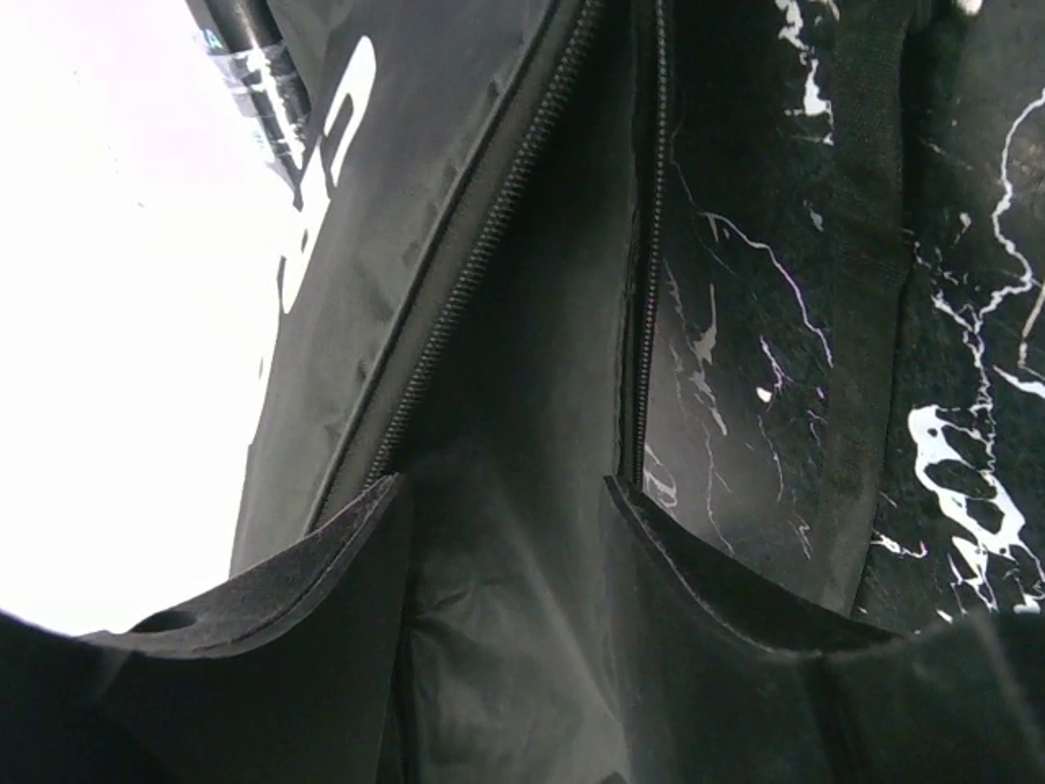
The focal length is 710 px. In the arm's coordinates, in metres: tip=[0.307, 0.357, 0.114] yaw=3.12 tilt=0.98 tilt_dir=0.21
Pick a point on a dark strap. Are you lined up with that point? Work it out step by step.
Dark strap: pixel (844, 530)
Going straight down, the gripper lands at: (828, 284)
Offset right in the image ≈ 0.046 m
Offset up in the image ≈ -0.079 m
Image right, in the arm's axes = (cos(yaw), sin(yaw)) = (cos(3.12), sin(3.12)) = (-1.000, 0.022)
Image up, in the arm's axes = (-sin(yaw), cos(yaw)) = (-0.022, -1.000)
Move = offset right · image right + offset up · image up = 0.046 · (-1.000, 0.022) + (-0.079) · (-0.022, -1.000) = (-0.044, 0.080) m
Target = tip + move = (0.307, 0.357) + (-0.044, 0.080) = (0.263, 0.437) m
Length of the move = √((-0.044)² + 0.080²) = 0.091 m
Lined up (within 0.02 m)? 0.091 ≥ 0.02, so no
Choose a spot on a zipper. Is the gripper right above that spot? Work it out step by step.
Zipper: pixel (560, 82)
Going straight down, the gripper lands at: (828, 284)
Offset right in the image ≈ -0.050 m
Offset up in the image ≈ 0.048 m
Image right, in the arm's axes = (cos(yaw), sin(yaw)) = (cos(3.12), sin(3.12)) = (-1.000, 0.022)
Image up, in the arm's axes = (-sin(yaw), cos(yaw)) = (-0.022, -1.000)
Move = offset right · image right + offset up · image up = -0.050 · (-1.000, 0.022) + 0.048 · (-0.022, -1.000) = (0.049, -0.049) m
Target = tip + move = (0.307, 0.357) + (0.049, -0.049) = (0.356, 0.308) m
Length of the move = √(0.049² + (-0.049)²) = 0.069 m
Lined up (within 0.02 m)? 0.069 ≥ 0.02, so no
